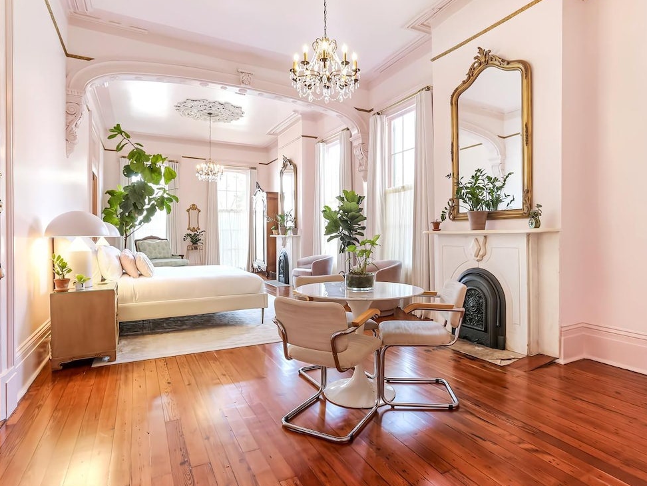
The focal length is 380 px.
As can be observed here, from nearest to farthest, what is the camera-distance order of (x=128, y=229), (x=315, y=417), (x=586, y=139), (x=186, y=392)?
(x=315, y=417), (x=186, y=392), (x=586, y=139), (x=128, y=229)

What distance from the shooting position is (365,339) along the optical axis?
2400 mm

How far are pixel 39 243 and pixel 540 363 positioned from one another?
4.46 meters

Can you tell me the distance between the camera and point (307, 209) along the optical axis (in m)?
7.99

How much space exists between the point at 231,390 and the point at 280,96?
4.19 meters

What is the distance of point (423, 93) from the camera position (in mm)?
4941

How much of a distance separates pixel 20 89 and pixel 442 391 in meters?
3.78

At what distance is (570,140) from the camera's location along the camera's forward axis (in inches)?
128

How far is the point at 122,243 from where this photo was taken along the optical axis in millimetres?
8439

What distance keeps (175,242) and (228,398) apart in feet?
24.8

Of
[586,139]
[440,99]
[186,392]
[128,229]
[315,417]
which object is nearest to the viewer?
[315,417]

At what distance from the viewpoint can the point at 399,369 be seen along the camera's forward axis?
3248mm

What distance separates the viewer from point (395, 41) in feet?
16.1

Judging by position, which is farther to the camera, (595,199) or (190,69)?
(190,69)

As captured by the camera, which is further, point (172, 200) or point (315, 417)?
point (172, 200)

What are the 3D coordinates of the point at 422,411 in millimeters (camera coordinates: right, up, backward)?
(650, -1103, -2465)

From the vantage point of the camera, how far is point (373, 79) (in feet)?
19.7

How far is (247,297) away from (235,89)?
2890 millimetres

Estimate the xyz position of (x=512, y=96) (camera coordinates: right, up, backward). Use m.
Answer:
(1.85, 1.44, -3.63)

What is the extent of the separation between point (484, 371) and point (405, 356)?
2.45ft

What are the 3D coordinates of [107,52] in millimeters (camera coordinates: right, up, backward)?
(-2572, 2272, -4567)

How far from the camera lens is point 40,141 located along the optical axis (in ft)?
11.0

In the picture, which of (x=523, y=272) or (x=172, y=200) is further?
(x=172, y=200)
